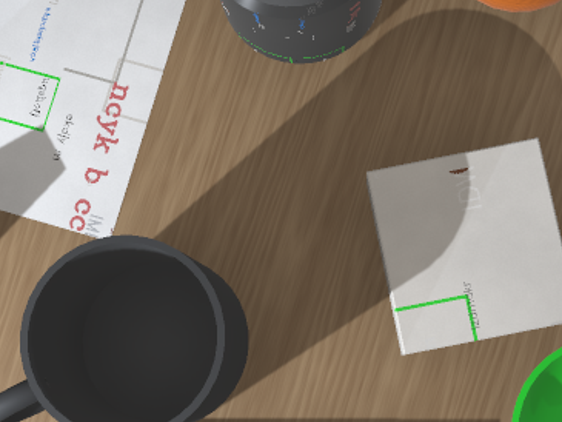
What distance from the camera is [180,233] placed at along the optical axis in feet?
1.696

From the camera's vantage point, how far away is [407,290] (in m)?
0.476

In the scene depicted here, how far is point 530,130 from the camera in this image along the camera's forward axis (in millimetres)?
511

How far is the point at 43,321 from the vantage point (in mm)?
446

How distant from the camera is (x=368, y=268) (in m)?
0.508

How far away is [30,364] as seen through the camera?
42.6cm

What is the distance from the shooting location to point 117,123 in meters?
0.526

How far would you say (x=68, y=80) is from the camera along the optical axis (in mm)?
531
